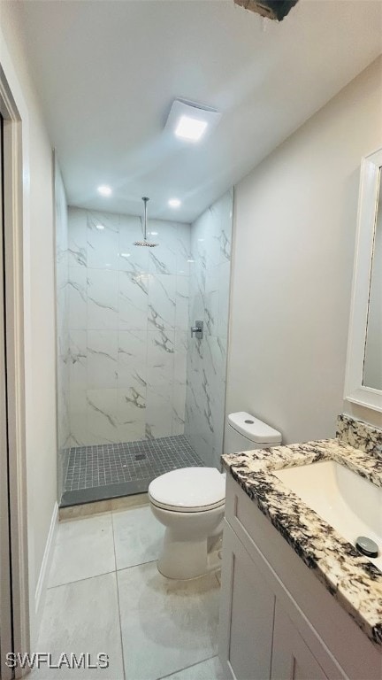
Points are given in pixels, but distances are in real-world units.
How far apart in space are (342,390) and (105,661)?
1.47 meters

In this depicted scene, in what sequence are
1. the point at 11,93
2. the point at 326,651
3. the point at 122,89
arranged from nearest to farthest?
the point at 326,651 < the point at 11,93 < the point at 122,89

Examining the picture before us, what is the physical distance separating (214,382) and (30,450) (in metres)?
1.57

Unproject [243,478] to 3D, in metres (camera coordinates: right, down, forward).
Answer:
(0.16, 0.43, 0.85)

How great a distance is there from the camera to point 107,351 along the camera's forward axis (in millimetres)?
2840

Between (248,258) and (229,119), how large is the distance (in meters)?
0.78

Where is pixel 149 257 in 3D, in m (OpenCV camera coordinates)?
(-0.43, -0.87, 2.89)

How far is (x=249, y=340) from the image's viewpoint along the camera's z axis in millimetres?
1876

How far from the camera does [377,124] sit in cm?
105

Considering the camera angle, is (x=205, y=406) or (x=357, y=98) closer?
(x=357, y=98)

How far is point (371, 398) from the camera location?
3.45 ft

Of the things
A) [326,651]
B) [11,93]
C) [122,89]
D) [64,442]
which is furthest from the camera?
[64,442]

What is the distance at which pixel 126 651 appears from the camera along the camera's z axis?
1145 mm

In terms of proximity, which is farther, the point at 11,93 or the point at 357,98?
the point at 357,98

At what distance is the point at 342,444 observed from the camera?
3.70 feet

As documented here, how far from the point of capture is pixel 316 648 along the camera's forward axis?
588mm

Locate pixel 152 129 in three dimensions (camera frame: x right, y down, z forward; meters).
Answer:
(-0.20, -1.11, 1.46)

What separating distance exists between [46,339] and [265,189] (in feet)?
5.17

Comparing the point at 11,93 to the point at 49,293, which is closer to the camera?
the point at 11,93

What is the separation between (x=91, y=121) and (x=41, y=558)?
86.8 inches

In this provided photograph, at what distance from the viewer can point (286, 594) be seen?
26.6 inches

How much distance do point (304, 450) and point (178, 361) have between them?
7.04ft

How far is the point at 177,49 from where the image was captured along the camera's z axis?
1034 mm
